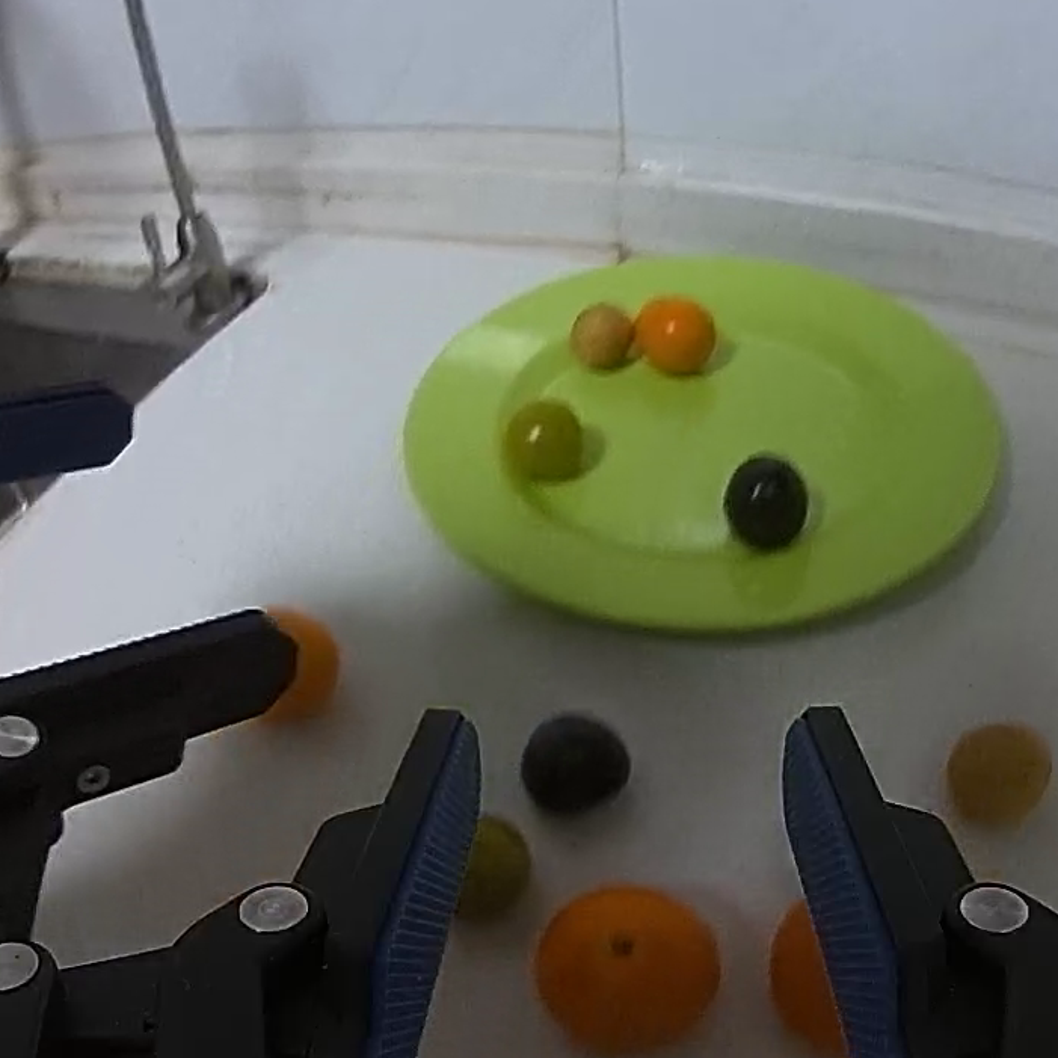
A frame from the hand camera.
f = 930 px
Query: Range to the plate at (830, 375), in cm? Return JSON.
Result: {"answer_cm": 37.3}
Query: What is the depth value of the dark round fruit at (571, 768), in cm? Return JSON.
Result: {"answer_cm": 22.5}
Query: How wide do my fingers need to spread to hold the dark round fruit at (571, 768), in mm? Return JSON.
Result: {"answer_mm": 28}
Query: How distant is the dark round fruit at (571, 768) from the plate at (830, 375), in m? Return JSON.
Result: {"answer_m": 0.211}
